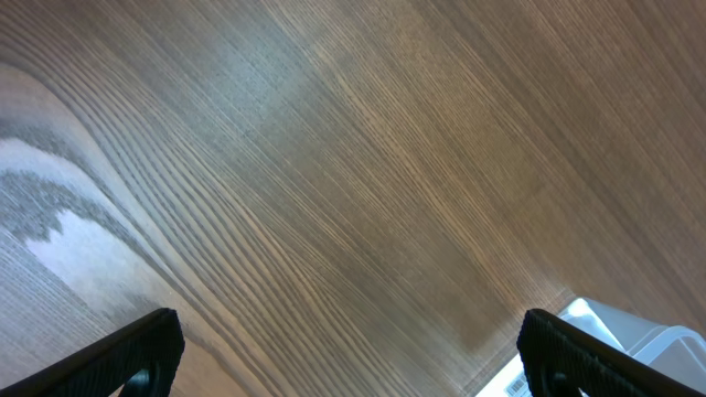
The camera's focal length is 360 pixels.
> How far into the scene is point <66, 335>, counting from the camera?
28.8 cm
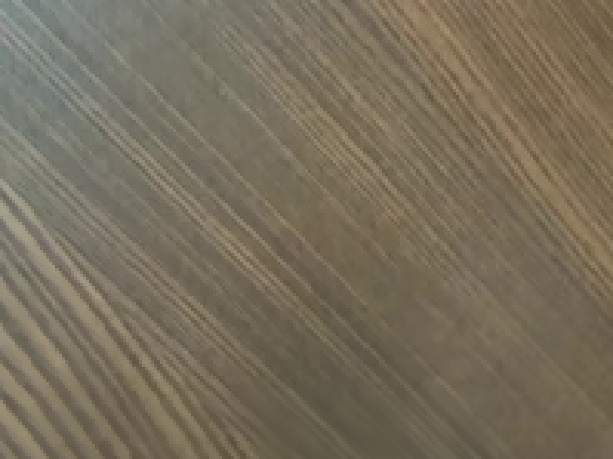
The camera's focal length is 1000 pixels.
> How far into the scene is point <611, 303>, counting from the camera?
33.4 cm
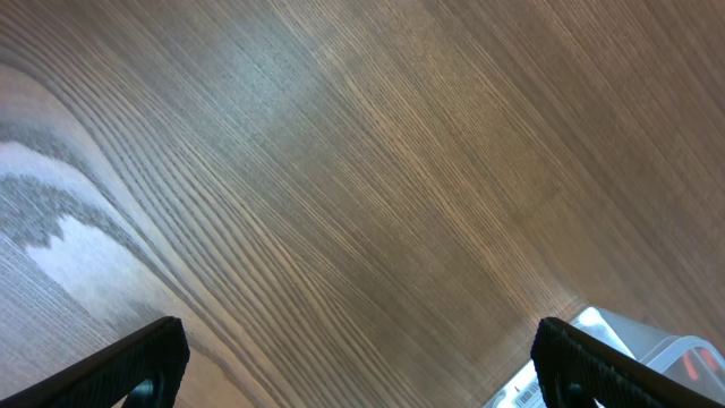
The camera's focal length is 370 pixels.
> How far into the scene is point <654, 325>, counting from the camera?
36.6 cm
